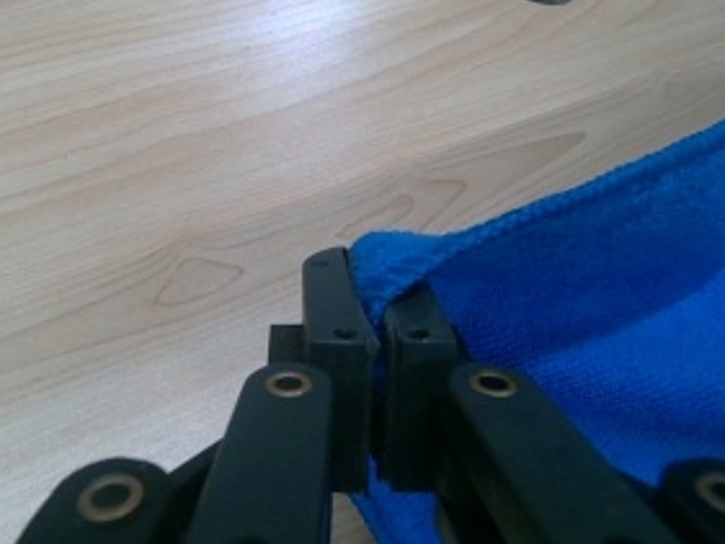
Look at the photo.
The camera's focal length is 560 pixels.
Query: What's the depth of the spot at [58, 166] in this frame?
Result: 18.9 centimeters
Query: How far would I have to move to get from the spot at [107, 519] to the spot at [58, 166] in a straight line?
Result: 17.2 centimeters
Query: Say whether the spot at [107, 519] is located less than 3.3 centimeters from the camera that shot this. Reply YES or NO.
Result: NO
